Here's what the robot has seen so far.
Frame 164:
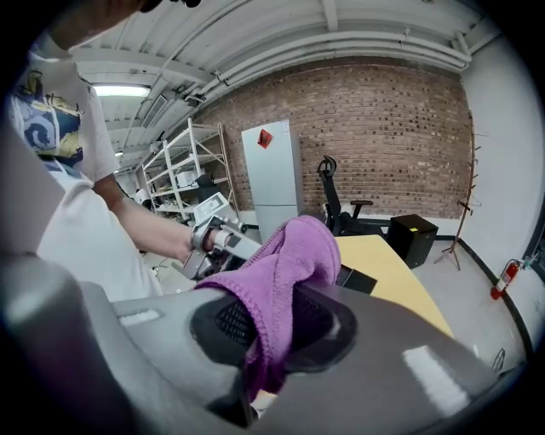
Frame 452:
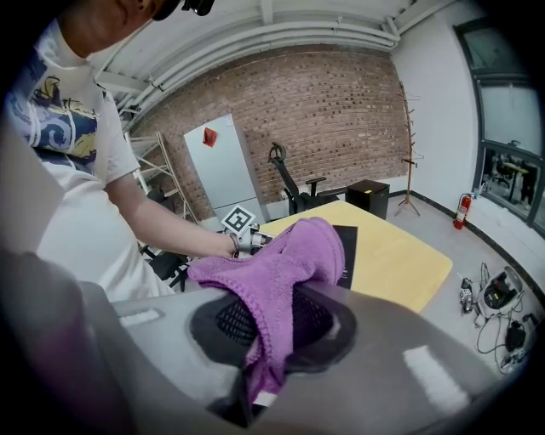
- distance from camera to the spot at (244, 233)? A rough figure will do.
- The scene depth at the spot at (244, 233) is 0.28 m.
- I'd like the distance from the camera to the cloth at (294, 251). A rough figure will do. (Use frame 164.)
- The cloth at (294, 251) is at a depth of 0.11 m.
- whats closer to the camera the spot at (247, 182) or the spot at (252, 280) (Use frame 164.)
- Comparing the spot at (247, 182) and the spot at (252, 280), the smaller distance from the camera belongs to the spot at (252, 280).
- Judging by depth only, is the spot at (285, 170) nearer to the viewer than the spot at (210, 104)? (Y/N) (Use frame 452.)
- Y.
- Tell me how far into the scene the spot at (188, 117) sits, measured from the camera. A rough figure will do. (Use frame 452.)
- The z-distance from the camera to the spot at (188, 117) is 1.25 m.
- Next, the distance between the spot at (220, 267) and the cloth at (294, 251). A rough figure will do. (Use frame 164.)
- The estimated distance from the cloth at (294, 251) to the spot at (220, 267) is 0.15 m.
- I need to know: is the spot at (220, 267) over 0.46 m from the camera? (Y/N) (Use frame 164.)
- N.
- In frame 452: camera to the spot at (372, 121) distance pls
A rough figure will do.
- Relative to the camera, the spot at (372, 121) sits at a depth of 1.27 m.
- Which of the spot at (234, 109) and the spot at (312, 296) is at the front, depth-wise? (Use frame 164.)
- Comparing the spot at (234, 109) and the spot at (312, 296), the smaller distance from the camera belongs to the spot at (312, 296).
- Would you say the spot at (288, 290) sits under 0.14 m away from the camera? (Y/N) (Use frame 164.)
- Y.
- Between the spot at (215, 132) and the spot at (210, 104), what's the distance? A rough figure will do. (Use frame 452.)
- As the crow flies, the spot at (215, 132) to the spot at (210, 104) is 0.80 m.
